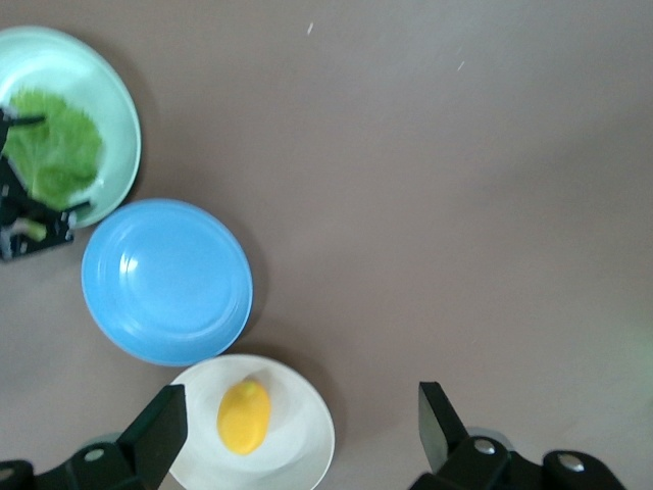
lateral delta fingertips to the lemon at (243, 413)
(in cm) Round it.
Left 8cm.
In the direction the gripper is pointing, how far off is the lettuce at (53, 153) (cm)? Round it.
27cm.
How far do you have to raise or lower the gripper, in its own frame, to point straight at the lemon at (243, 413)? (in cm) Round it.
Down 16cm.
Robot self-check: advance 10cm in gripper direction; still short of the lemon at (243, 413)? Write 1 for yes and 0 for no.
1
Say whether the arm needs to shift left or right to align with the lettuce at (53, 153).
Left.
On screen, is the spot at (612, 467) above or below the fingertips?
Below.
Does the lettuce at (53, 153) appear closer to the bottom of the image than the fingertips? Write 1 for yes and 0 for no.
0.
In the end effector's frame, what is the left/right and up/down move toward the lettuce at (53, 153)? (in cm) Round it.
Left 28cm and up 13cm.
